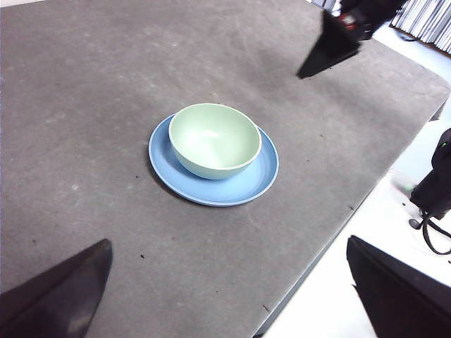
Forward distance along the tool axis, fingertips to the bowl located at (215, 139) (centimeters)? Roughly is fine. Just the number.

40

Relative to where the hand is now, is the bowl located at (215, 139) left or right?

left

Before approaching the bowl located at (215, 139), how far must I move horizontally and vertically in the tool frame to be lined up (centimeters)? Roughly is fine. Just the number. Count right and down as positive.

-3, 7

